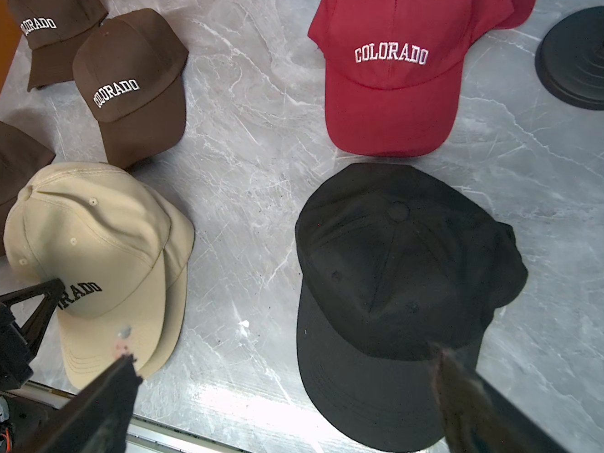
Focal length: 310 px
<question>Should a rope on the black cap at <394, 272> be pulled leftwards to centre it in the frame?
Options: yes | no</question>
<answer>yes</answer>
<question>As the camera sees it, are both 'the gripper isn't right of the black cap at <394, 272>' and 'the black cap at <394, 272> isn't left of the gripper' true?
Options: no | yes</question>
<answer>yes</answer>
